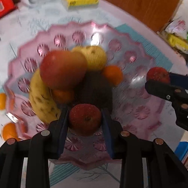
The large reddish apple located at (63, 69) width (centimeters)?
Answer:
6.5 cm
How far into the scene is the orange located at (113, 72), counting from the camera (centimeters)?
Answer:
20.3 cm
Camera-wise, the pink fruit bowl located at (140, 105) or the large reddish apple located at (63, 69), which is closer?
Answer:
the large reddish apple
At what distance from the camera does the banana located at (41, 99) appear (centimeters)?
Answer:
15.5 cm
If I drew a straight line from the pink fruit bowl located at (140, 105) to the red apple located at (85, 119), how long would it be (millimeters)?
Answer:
129 mm
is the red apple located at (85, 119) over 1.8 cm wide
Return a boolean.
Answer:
true
